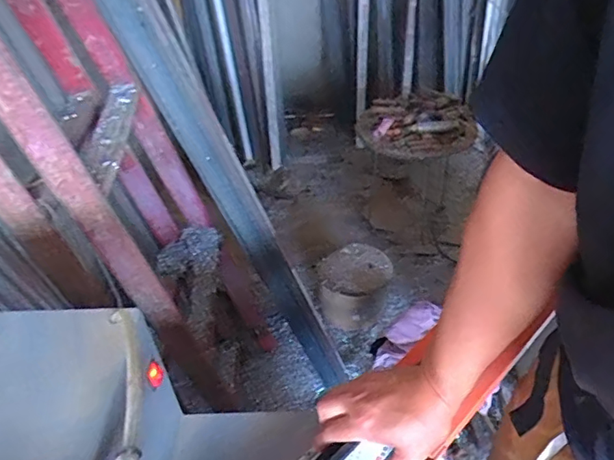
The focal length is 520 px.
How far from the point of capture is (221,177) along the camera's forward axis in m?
1.10

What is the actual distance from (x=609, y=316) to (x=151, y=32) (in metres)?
0.86

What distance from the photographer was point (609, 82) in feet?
0.83

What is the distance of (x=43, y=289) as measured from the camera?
0.83 meters

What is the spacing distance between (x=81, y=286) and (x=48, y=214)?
12.8 cm

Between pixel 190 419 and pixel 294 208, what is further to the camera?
pixel 294 208

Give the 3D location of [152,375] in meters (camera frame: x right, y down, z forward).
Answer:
(-0.161, 0.153, 0.545)

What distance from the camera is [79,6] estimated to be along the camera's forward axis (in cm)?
112.8

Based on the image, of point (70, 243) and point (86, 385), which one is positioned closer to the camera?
point (86, 385)

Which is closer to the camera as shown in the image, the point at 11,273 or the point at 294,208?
the point at 11,273

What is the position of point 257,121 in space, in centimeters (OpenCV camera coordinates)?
(-25.1, -56.6, 284.8)

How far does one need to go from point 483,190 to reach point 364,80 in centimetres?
242.7

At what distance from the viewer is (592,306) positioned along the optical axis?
313mm

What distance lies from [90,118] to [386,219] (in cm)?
144.4

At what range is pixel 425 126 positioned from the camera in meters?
1.99

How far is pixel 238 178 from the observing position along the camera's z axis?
111.7 cm

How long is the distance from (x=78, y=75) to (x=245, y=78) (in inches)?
70.16

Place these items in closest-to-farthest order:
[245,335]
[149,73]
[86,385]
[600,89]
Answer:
[600,89] → [86,385] → [149,73] → [245,335]

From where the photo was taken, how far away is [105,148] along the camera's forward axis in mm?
958

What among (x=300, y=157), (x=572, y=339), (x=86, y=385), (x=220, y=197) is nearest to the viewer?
(x=572, y=339)

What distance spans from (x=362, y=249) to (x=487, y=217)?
55.37 inches

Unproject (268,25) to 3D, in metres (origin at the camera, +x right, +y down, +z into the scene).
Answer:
(-0.182, -1.028, 2.780)

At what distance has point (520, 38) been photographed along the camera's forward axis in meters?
0.36
